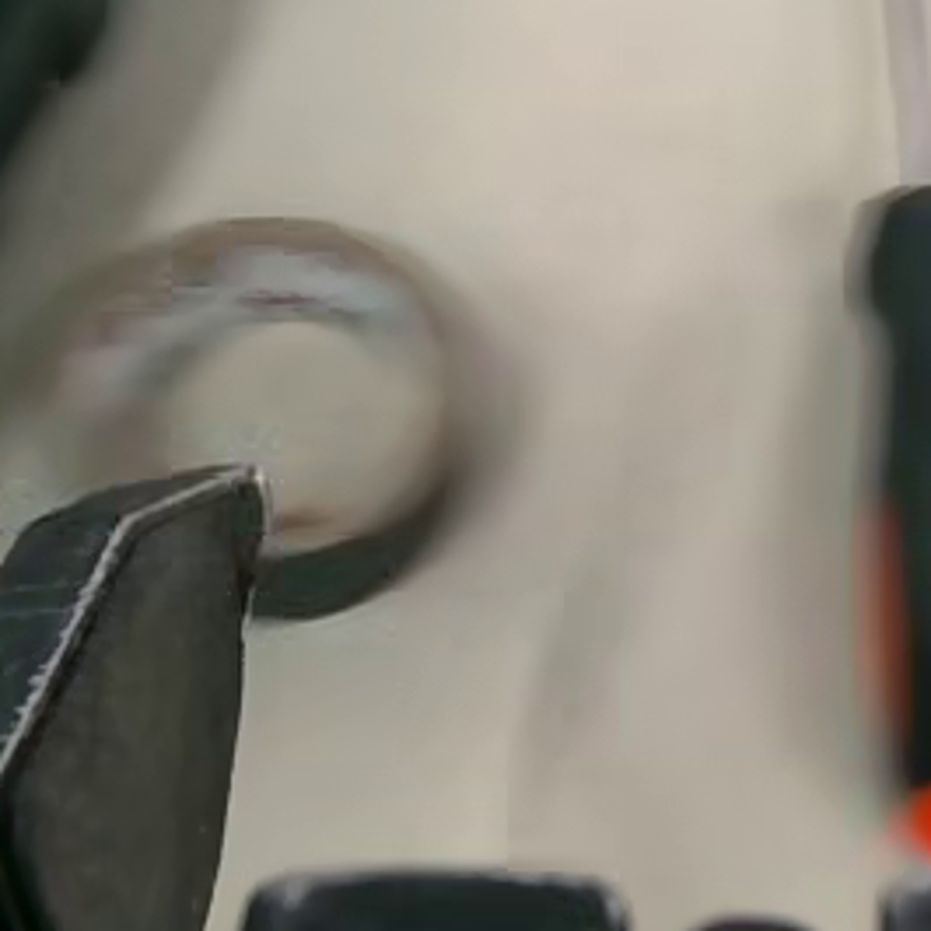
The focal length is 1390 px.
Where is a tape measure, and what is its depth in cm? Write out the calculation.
Location: (155, 393)
Opposite edges: (100, 273), (447, 515)
Apparent size = sqrt((447 - 100)^2 + (515 - 273)^2) = 423 px
Physical size: about 5.6 cm
Depth = focal length * physical size / apparent size = 1390 * 5.6 / 423 = 18.4 cm
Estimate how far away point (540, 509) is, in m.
0.180
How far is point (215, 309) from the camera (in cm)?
18.1
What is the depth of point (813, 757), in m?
0.164
